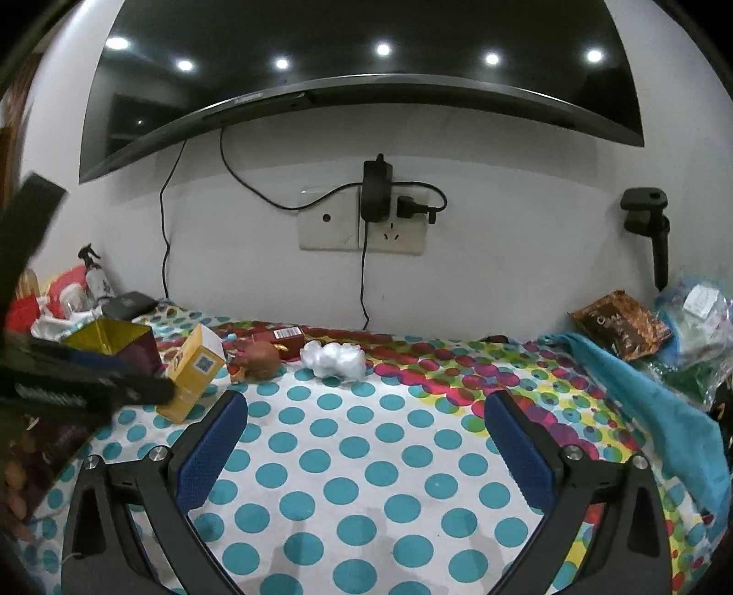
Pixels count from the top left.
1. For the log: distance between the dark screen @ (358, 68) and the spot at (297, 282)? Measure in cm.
29.9 centimeters
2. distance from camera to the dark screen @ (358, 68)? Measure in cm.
20.4 centimeters
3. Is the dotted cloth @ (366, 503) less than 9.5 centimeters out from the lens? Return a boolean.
false
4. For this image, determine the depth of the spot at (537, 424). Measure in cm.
7.8 centimeters
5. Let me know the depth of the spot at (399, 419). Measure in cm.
24.2 centimeters
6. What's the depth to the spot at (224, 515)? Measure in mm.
136 millimeters
